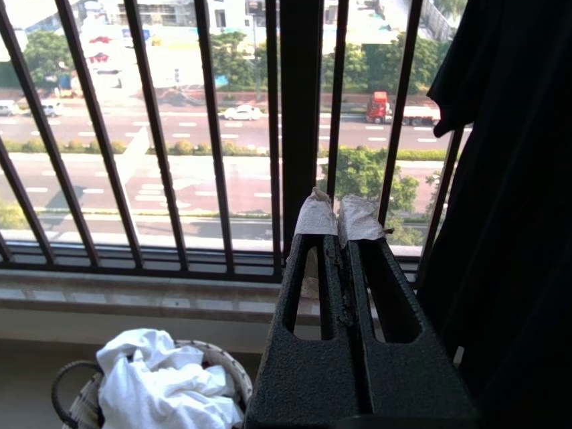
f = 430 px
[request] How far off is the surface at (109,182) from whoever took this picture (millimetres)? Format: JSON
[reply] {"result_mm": 1118}
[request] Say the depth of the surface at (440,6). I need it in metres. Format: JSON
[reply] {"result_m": 0.777}
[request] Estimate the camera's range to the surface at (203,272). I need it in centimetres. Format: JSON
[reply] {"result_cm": 122.5}
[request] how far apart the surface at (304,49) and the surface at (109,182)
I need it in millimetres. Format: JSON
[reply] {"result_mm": 598}
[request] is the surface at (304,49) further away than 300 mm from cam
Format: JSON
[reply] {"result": true}
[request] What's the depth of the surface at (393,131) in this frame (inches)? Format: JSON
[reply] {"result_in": 36.7}
